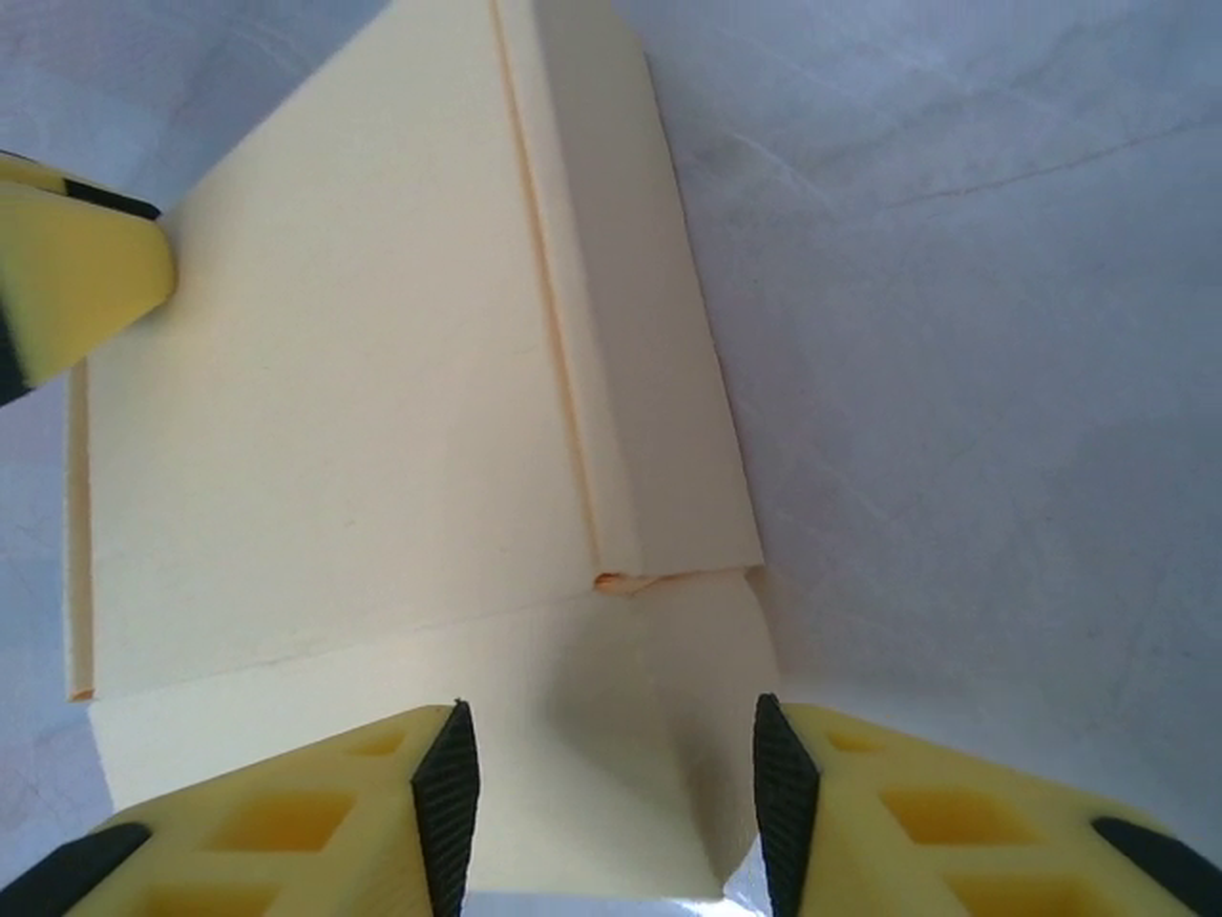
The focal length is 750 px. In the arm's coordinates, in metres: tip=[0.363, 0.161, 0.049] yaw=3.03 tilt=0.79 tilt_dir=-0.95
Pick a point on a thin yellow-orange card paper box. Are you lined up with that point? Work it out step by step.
Thin yellow-orange card paper box: at (346, 421)
Spot straight below the gripper: (618, 742)
Error right in the picture ~ -0.049 m
Error up in the picture ~ 0.045 m
Picture right, in the arm's axes = (cos(yaw), sin(yaw)) = (cos(3.03), sin(3.03)) = (-0.994, 0.111)
Picture up, in the arm's axes = (-sin(yaw), cos(yaw)) = (-0.111, -0.994)
Move = error right * picture right + error up * picture up = -0.049 * (-0.994, 0.111) + 0.045 * (-0.111, -0.994) = (0.044, -0.050) m
Target = tip + move = (0.363, 0.161) + (0.044, -0.050) = (0.407, 0.111) m
Length of the move = sqrt(0.044**2 + (-0.050)**2) = 0.067 m
Lined up (within 0.02 m)? 0.067 >= 0.02, so no
